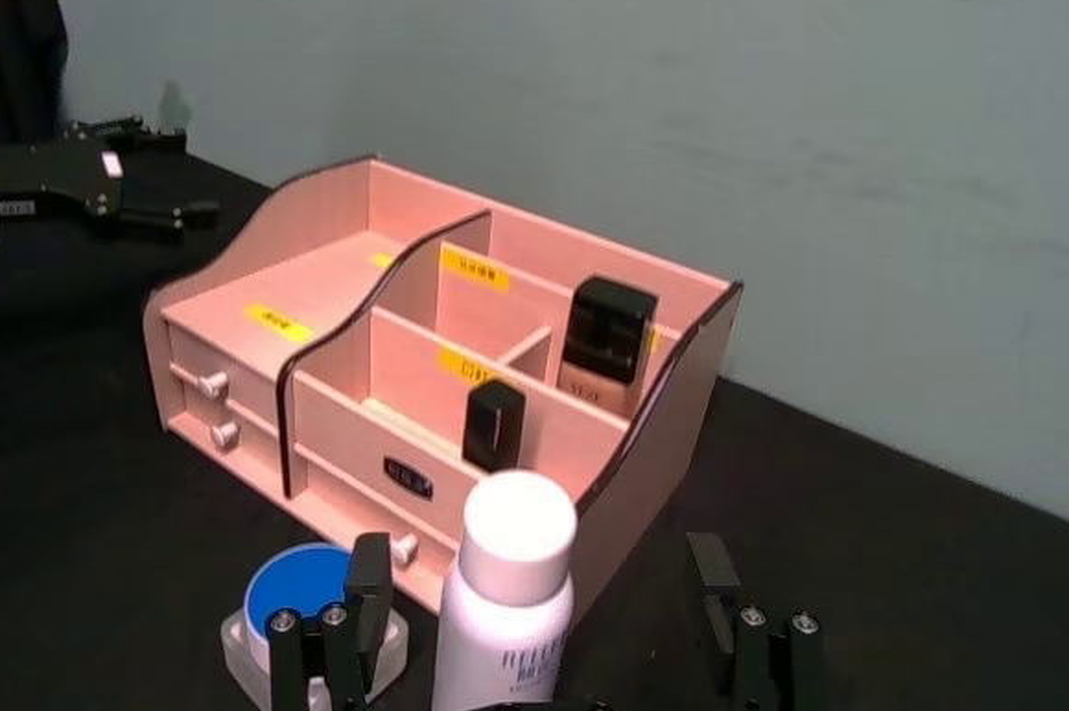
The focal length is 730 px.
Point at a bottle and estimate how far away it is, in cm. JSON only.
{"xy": [505, 610], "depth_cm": 22.1}
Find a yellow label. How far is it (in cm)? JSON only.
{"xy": [478, 269], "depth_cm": 42.2}
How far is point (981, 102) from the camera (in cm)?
42.1
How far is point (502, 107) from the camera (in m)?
0.611
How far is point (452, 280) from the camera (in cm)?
43.7
